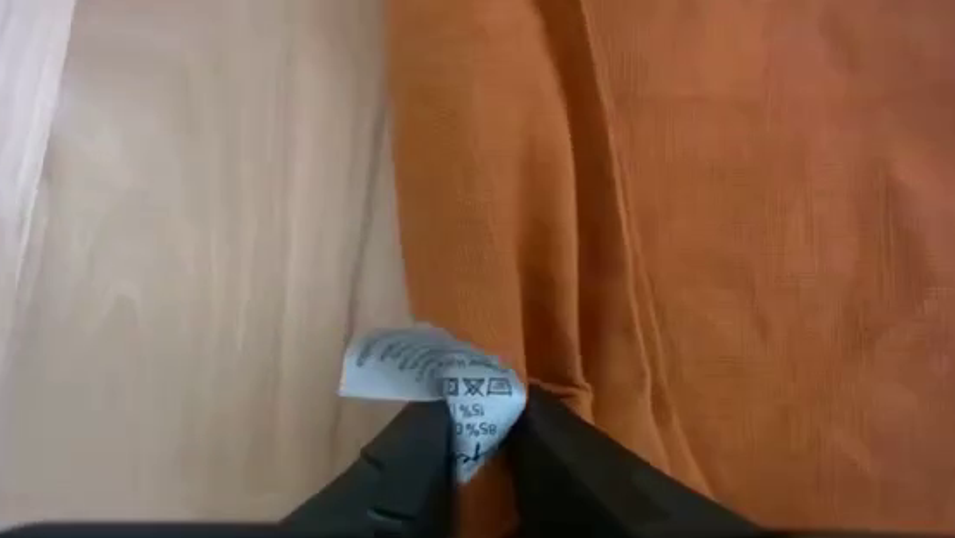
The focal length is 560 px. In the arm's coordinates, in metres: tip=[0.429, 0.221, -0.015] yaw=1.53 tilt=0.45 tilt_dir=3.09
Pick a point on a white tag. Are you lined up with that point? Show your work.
White tag: pixel (471, 435)
Spot straight below the gripper: (485, 403)
Offset right in the picture ≈ -0.004 m
Offset up in the picture ≈ -0.003 m
Picture right, in the arm's axes = (cos(yaw), sin(yaw)) = (cos(1.53), sin(1.53)) = (0.041, 0.999)
Picture up, in the arm's axes = (-sin(yaw), cos(yaw)) = (-0.999, 0.041)
Move = offset right × picture right + offset up × picture up = -0.004 × (0.041, 0.999) + (-0.003) × (-0.999, 0.041) = (0.003, -0.004) m
Goal = tip + move = (0.429, 0.221) + (0.003, -0.004) = (0.432, 0.217) m
Distance to move = √(0.003² + (-0.004)²) = 0.005 m
Lined up (within 0.02 m)? 0.005 < 0.02, so yes
